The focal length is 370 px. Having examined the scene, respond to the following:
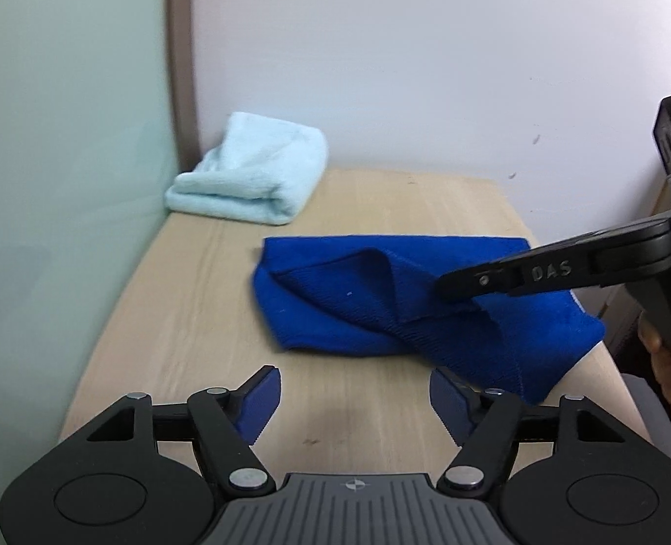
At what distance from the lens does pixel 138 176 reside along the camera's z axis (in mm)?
308

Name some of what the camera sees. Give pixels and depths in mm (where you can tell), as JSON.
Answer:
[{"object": "folded light blue towel", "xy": [251, 177], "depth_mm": 340}, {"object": "wooden table", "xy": [191, 314], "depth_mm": 260}, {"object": "dark blue towel", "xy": [348, 300], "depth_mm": 249}, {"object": "glass panel", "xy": [53, 157]}]

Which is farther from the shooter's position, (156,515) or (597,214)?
(597,214)

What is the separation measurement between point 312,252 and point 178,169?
236 mm

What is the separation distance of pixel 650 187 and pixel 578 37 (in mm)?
344

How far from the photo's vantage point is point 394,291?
23.7 cm

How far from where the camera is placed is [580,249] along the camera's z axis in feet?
0.391

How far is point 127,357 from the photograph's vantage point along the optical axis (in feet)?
0.737

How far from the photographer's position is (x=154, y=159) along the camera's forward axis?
0.340m

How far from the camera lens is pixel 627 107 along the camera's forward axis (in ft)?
1.340

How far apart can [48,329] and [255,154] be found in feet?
0.938

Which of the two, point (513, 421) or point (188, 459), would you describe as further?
point (188, 459)

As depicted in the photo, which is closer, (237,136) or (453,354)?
(453,354)

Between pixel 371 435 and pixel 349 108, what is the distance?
39.1cm

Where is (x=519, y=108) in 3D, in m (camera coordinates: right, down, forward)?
(0.254, -0.234, 0.433)

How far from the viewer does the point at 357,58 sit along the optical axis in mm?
399

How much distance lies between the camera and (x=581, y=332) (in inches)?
9.17

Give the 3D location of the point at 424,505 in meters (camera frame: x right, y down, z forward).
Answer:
(0.014, 0.038, 0.050)
